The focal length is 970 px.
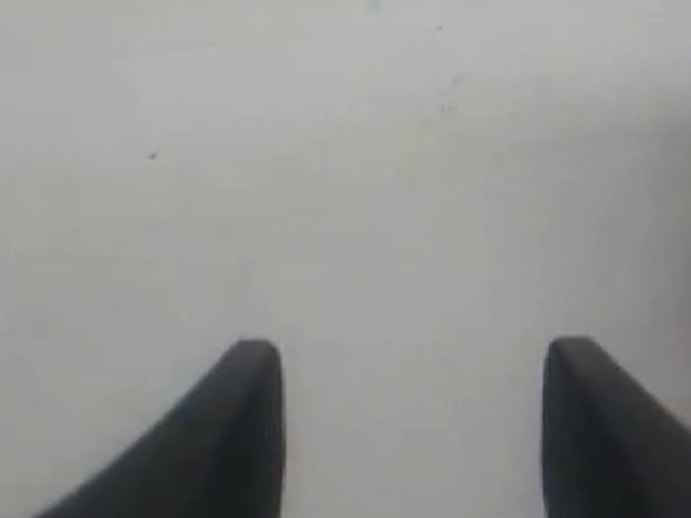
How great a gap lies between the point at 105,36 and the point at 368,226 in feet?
0.259

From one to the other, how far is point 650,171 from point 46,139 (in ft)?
0.507

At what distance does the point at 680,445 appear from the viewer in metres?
0.097

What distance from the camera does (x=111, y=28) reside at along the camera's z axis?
0.242 m

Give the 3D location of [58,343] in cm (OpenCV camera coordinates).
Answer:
(-6.6, 1.9, 23.1)

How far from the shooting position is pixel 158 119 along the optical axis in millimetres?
241

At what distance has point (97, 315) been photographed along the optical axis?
0.765ft

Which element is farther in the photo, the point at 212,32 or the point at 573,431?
the point at 212,32

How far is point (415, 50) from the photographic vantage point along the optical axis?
9.93 inches

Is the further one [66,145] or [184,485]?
[66,145]

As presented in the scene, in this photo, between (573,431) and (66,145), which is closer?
(573,431)

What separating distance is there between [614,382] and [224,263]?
0.461 ft

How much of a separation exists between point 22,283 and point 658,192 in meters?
0.162

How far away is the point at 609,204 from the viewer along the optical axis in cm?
25.4

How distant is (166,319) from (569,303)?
0.101 m

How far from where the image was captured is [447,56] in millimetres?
253

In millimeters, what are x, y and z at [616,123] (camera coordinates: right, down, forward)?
(74, -37, 258)

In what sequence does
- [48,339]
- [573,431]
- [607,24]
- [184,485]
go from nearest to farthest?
[184,485] < [573,431] < [48,339] < [607,24]

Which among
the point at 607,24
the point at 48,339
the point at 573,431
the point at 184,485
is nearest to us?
the point at 184,485

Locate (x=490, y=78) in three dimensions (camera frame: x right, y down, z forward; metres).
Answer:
(0.039, -0.048, 0.254)

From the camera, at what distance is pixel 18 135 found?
23.6 cm

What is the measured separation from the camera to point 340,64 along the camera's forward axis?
24.9 cm

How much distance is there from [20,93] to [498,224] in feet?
0.396
